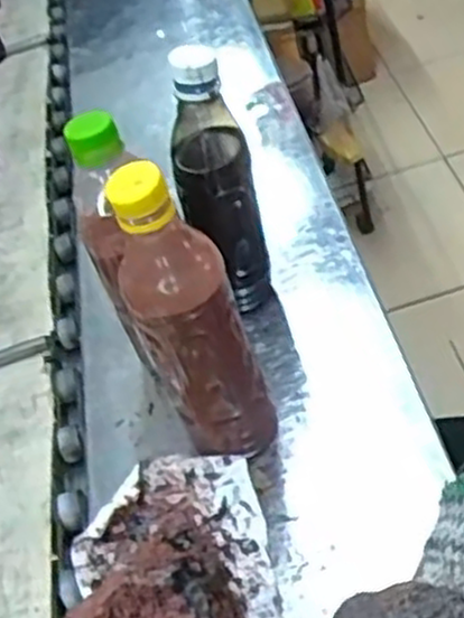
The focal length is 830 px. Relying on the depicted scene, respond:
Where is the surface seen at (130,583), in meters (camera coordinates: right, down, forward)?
(-0.048, 0.131, 0.407)

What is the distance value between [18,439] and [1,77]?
0.587 metres

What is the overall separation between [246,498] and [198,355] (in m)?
0.106

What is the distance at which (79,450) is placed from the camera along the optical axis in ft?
2.060

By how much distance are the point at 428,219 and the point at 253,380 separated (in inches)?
50.93

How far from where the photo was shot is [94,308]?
0.662 meters

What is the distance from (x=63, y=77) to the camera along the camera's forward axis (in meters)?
0.990

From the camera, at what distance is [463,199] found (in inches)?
68.11

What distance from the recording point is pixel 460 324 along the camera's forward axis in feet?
4.833

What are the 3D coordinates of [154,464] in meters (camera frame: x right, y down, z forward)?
(-0.050, 0.099, 0.544)

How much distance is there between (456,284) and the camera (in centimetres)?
158.3

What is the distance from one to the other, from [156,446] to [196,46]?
1.920ft

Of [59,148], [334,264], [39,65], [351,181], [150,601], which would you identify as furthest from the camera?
[351,181]

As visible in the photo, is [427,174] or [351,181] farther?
[427,174]

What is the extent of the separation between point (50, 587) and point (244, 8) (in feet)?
2.396

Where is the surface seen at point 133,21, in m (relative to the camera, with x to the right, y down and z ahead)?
(-0.120, -0.353, 1.005)

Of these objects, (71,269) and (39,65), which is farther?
(39,65)

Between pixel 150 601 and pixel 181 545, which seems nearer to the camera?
pixel 150 601

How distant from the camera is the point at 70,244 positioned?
0.793 meters

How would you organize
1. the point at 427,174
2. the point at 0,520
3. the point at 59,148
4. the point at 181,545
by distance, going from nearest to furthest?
the point at 181,545 < the point at 0,520 < the point at 59,148 < the point at 427,174

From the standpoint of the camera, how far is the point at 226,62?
3.379 feet

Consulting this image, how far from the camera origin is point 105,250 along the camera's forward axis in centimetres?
51.7

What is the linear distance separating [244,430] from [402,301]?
1.094 metres
